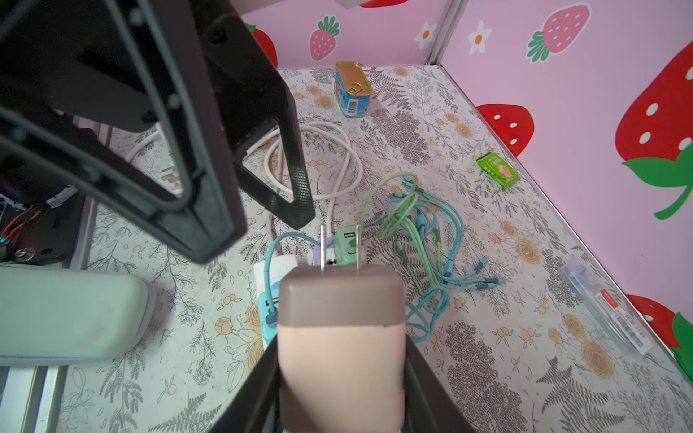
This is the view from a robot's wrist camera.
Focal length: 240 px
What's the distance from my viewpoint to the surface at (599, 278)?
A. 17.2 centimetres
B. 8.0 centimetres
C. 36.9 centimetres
C. 36.9 centimetres
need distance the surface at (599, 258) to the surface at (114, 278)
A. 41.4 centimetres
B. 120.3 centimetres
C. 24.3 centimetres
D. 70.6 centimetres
D. 70.6 centimetres
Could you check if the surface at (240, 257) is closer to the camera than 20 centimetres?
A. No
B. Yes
A. No
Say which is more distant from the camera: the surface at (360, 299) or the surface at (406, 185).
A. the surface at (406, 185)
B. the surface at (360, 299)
A. the surface at (406, 185)
